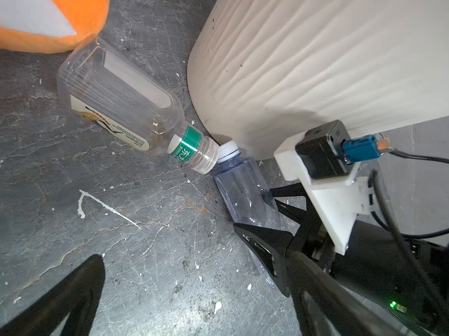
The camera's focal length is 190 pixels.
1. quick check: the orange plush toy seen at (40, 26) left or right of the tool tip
left
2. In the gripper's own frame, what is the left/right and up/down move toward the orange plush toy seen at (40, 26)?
left by 11.4 cm; up by 10.7 cm
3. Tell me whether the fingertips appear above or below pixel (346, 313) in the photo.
above
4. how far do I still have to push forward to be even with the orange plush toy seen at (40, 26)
roughly 10.5 cm
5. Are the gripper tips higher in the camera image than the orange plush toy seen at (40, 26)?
no
